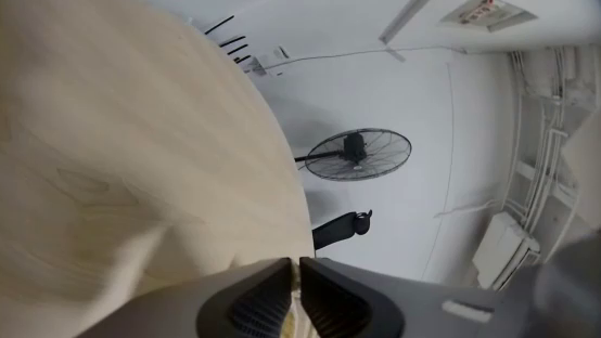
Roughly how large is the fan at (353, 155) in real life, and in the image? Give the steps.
Actual span ≈ 77.0 cm
Edge pixels: (305, 162), (411, 147)
Span in pixels = sqrt((411 - 305)^2 + (162 - 147)^2) = 107 px
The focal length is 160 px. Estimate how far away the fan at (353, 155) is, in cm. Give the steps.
Distance = focal length * actual span / span in pixels = 160 * 77.0 / 107 = 115.1 cm
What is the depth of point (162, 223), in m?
0.115
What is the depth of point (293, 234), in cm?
44.3
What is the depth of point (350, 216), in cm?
120.2
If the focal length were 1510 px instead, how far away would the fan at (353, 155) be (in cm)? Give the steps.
Distance = focal length * actual span / span in pixels = 1510 * 77.0 / 107 = 1086.6 cm
